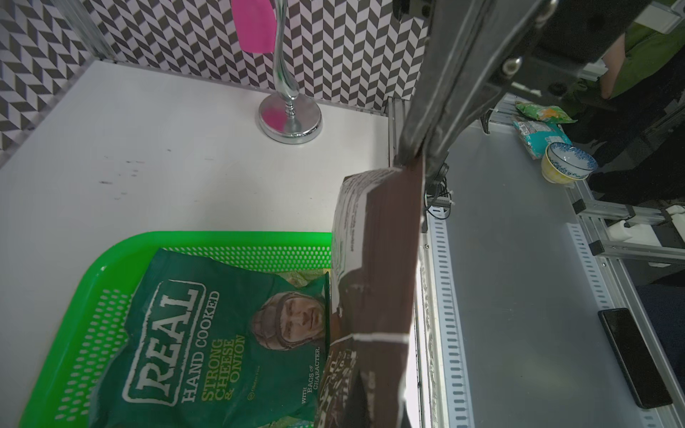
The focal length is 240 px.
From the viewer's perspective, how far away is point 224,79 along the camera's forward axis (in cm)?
61.6

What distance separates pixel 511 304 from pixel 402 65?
56.4 cm

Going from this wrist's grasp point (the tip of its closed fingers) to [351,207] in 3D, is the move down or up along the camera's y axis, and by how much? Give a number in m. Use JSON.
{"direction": "up", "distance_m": 0.058}

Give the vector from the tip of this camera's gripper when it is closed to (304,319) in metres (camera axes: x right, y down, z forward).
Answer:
(-0.072, 0.062, 0.213)

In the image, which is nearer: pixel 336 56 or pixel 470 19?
pixel 470 19

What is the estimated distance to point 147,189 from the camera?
45.1cm

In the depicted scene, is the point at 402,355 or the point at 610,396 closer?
the point at 402,355

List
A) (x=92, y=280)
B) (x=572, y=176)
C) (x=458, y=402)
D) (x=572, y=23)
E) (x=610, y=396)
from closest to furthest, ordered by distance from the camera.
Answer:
1. (x=572, y=23)
2. (x=92, y=280)
3. (x=458, y=402)
4. (x=610, y=396)
5. (x=572, y=176)

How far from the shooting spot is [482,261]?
0.511 m

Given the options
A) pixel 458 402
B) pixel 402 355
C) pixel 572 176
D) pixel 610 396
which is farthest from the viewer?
pixel 572 176

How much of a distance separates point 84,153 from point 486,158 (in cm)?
89.0

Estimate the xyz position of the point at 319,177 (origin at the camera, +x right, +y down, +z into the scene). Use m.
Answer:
(-0.090, -0.100, 0.531)

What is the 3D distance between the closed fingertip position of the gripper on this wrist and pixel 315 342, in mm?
228

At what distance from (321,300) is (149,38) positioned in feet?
2.263

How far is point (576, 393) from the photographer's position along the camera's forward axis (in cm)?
42.8

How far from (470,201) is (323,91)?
1.523 feet

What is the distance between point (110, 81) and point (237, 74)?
269 millimetres

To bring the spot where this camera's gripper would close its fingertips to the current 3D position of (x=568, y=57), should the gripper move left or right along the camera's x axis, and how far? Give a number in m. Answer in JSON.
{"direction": "right", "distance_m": 0.093}

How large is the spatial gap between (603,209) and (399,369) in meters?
0.835

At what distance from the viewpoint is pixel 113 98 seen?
528mm

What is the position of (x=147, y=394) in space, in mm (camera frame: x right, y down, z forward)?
(-220, 161, 246)

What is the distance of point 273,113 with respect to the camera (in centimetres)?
56.1

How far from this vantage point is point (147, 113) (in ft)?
1.727

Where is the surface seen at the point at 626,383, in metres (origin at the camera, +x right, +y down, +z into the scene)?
(0.498, 0.275, 0.446)

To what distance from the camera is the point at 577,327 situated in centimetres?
48.3

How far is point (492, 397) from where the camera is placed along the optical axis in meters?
0.402

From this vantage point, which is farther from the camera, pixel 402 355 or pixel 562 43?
pixel 562 43
